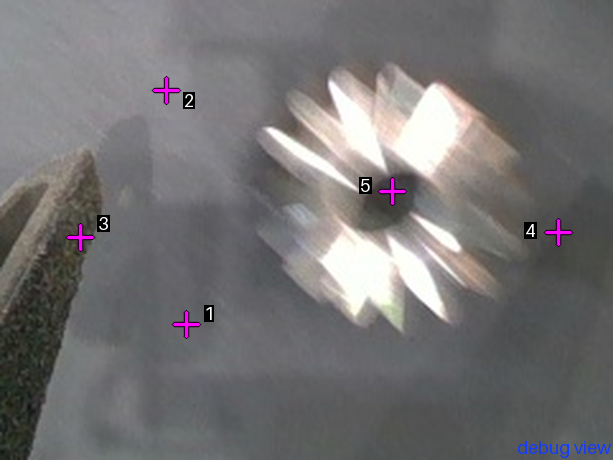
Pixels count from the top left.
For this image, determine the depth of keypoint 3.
5 inches.
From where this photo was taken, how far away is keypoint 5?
5 inches.
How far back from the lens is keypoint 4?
6 inches.
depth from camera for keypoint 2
6 inches.
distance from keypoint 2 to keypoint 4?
3 inches.
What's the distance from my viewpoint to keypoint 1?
7 inches.
